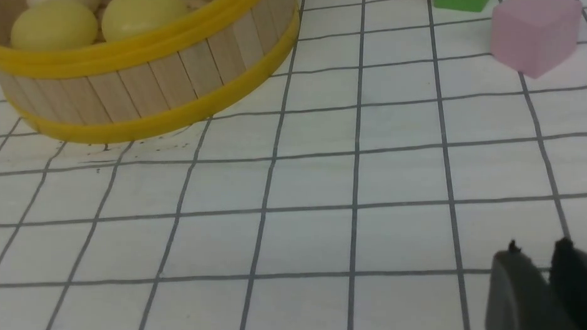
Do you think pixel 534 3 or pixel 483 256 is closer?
pixel 483 256

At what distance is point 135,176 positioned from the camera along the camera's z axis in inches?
13.22

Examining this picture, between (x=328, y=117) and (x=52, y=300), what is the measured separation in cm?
17.5

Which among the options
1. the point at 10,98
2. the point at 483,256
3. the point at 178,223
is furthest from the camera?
the point at 10,98

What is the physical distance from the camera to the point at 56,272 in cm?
30.4

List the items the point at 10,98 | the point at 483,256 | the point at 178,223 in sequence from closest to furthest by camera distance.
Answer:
the point at 483,256 → the point at 178,223 → the point at 10,98

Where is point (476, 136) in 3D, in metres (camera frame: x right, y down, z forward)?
(0.096, -0.015, 0.294)

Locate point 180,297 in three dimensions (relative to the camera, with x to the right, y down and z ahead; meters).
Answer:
(-0.054, 0.063, 0.273)

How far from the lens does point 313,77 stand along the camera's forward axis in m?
0.362

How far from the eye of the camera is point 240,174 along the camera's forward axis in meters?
0.314

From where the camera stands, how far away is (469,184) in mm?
272

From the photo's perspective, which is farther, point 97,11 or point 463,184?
point 97,11

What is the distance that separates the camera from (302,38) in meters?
0.402

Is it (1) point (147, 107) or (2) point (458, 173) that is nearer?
(2) point (458, 173)

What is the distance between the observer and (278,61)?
385 mm

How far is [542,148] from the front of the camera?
0.280 metres

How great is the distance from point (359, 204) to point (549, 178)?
0.300ft

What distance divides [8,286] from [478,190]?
24.8cm

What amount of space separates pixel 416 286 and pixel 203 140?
0.157 metres

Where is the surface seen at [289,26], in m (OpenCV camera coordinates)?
(-0.003, -0.097, 0.394)

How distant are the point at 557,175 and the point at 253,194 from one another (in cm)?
15.2

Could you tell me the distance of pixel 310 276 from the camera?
0.261m

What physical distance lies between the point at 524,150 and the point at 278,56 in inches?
6.93
